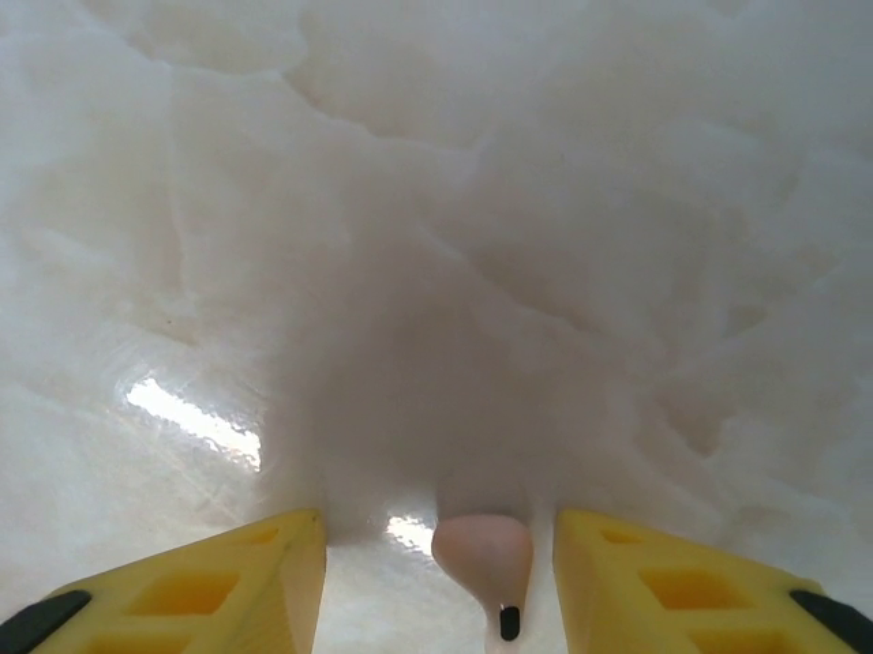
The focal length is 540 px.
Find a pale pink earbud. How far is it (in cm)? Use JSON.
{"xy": [483, 551], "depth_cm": 8.8}
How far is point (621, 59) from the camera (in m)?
0.07
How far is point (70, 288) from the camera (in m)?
0.09
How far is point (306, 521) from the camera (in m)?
0.09
